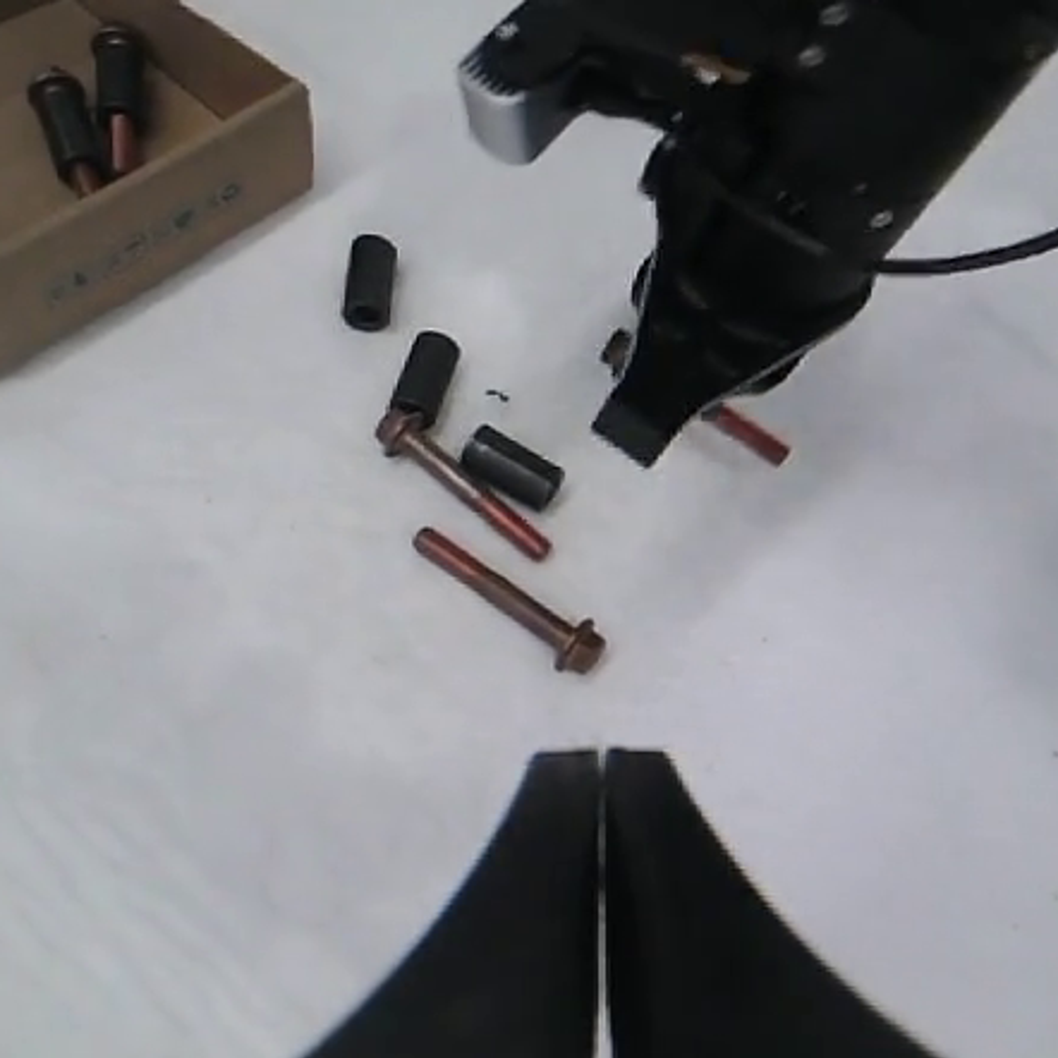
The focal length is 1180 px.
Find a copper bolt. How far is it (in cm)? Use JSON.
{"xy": [578, 647], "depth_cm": 37.5}
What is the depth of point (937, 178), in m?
0.26
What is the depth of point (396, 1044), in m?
0.07
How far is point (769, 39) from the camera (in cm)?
25.0
